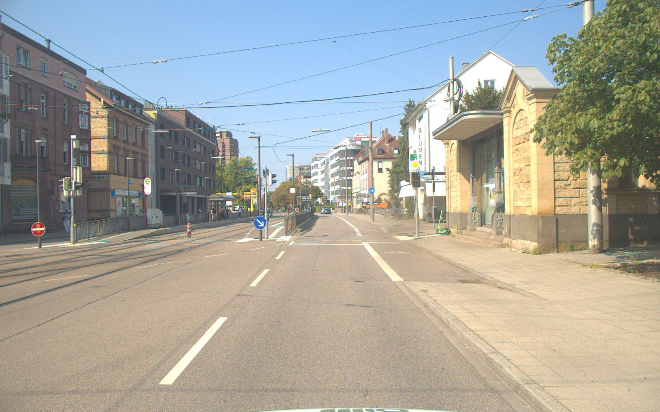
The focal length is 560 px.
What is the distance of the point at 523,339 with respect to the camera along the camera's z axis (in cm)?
621

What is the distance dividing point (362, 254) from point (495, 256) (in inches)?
191

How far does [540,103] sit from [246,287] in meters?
9.70

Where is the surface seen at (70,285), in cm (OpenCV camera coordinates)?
(-588, 176, 1233)

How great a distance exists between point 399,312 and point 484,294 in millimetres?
2193

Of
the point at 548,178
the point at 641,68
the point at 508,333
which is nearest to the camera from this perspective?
the point at 508,333

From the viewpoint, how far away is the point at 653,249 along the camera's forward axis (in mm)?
15197

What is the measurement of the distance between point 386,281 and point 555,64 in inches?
213

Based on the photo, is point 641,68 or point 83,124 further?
point 83,124

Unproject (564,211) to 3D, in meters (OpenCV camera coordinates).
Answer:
(6.53, 0.24, 15.80)

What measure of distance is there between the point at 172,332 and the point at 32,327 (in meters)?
2.22

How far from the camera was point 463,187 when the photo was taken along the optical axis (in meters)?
24.8

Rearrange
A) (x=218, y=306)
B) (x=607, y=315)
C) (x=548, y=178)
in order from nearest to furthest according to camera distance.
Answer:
(x=607, y=315) → (x=218, y=306) → (x=548, y=178)

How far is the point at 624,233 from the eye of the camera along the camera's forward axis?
15.8 m

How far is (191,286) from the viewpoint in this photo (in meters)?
11.4

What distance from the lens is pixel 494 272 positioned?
506 inches

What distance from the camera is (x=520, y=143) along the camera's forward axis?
1739cm

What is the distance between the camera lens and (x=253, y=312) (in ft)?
26.8

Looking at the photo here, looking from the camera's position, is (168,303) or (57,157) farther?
(57,157)

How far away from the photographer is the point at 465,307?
8369 millimetres

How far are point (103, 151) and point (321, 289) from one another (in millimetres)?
54666

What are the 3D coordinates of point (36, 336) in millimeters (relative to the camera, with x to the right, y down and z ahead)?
(-3749, 1604, 6971)

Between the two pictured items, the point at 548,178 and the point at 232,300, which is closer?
the point at 232,300
